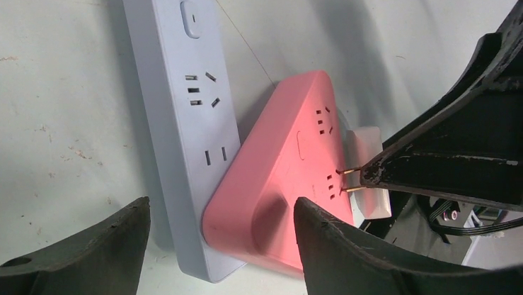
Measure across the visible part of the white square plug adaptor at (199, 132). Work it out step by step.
Actual size ~ 4.7 cm
Endpoints: (153, 142), (236, 125)
Size in pixels = sqrt((236 - 153)**2 + (142 - 125)**2) = 85 px
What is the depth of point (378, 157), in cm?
18.9
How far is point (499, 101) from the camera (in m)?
0.15
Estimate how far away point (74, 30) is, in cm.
15.9
